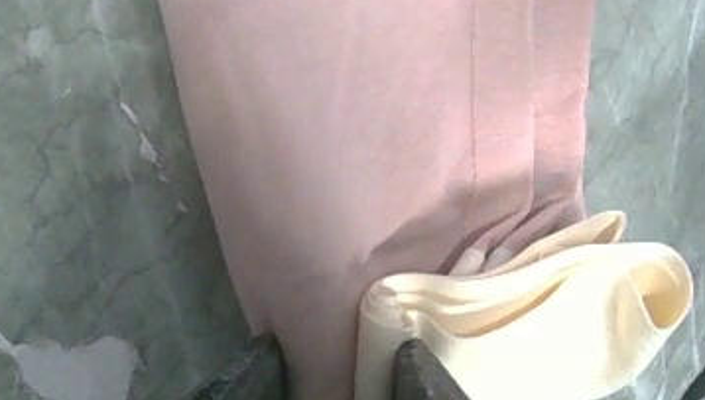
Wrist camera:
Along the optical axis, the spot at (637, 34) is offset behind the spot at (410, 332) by 2.0 inches.
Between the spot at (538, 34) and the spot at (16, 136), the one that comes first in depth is the spot at (16, 136).
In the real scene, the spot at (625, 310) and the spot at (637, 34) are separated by 2.7 inches, point to point.
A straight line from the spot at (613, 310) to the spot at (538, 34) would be 2.2 inches long.
